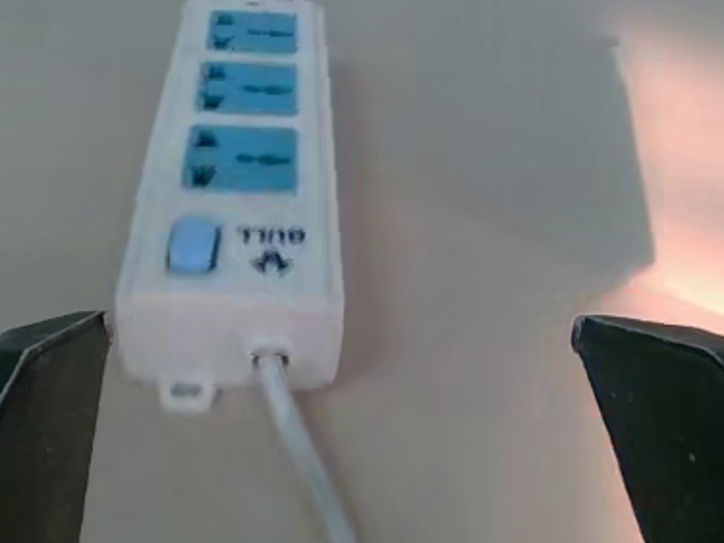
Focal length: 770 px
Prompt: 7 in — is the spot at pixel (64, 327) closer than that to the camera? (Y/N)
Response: Y

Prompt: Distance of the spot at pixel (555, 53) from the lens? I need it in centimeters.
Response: 33.8 cm

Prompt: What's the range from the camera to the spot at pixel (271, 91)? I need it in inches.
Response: 9.2 in

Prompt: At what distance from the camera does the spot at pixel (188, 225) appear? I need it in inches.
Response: 7.2 in

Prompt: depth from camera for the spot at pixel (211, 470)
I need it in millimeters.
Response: 178 mm

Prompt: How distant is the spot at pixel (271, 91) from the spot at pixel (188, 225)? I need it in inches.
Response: 2.7 in

